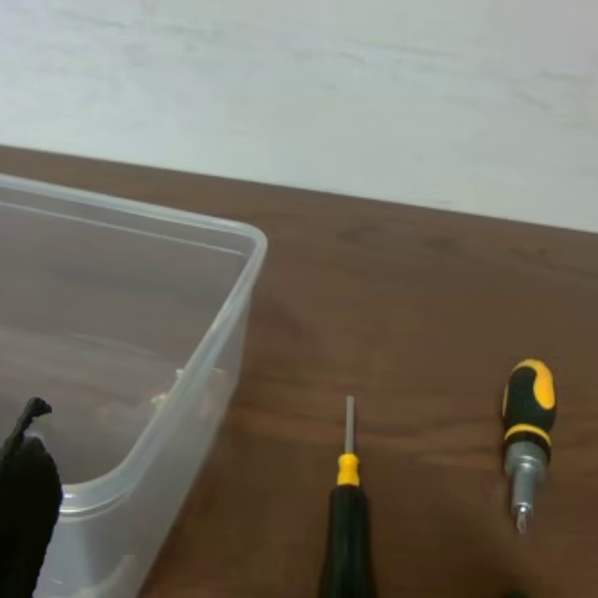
**What's the actual width across the stubby yellow screwdriver at column 528, row 392? Reply in plain English.**
Around 24 millimetres, I'd say.

**What distance is the thin black-and-yellow screwdriver at column 342, row 562 from the camera at? Reply in plain English.**
Roughly 255 millimetres.

